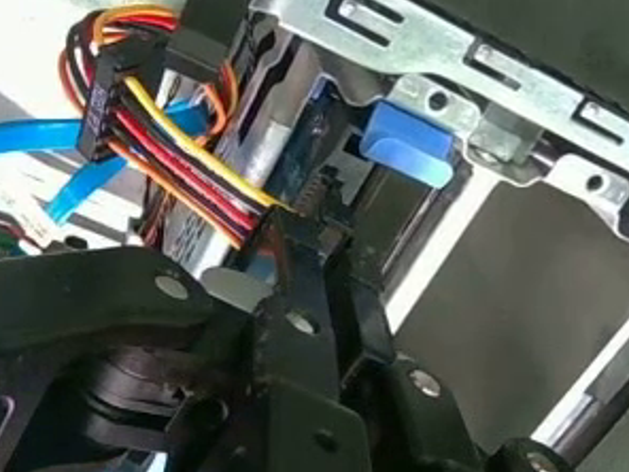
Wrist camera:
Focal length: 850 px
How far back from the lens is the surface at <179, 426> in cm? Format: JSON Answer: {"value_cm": 11.3}
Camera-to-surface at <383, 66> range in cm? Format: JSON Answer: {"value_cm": 14.0}
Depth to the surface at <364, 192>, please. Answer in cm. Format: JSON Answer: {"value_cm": 16.7}
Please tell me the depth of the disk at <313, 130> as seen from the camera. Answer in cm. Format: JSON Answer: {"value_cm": 16.4}
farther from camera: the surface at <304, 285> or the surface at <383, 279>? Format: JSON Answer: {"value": "surface at <383, 279>"}
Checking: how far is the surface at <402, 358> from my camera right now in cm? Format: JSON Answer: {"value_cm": 13.9}
